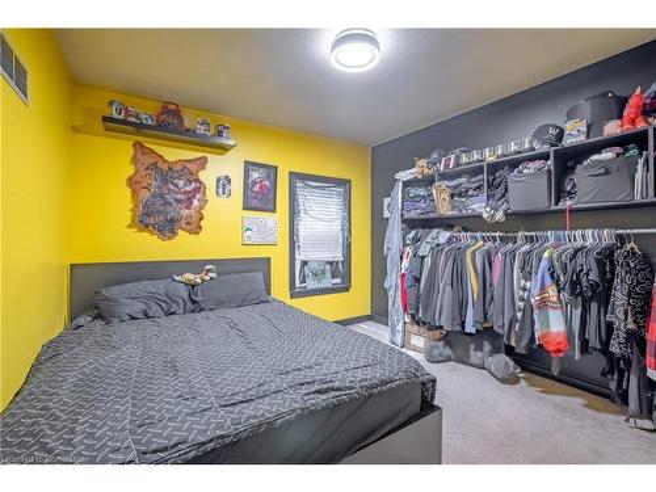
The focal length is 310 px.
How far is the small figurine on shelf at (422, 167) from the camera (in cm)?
325.0
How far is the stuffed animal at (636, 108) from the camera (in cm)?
190.2
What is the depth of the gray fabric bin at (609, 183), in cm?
199.4
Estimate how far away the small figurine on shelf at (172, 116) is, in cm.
281.8
